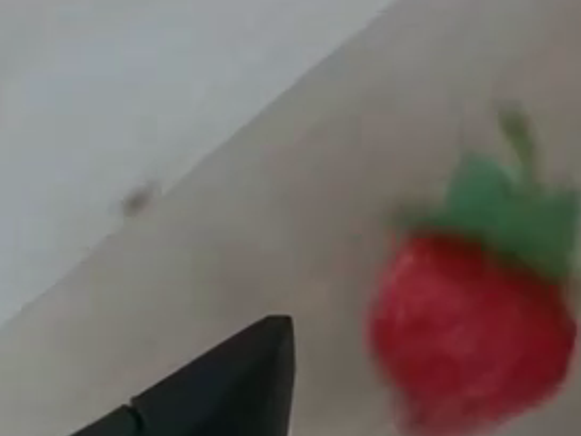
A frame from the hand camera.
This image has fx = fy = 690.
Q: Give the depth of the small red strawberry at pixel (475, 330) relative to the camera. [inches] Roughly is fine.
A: 4 in
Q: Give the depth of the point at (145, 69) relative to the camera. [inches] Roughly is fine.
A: 5 in
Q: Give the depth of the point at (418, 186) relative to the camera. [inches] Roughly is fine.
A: 5 in
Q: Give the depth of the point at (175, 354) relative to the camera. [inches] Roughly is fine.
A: 5 in
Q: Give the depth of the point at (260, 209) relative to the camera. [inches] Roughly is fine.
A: 5 in
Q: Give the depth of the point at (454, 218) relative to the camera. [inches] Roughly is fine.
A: 5 in
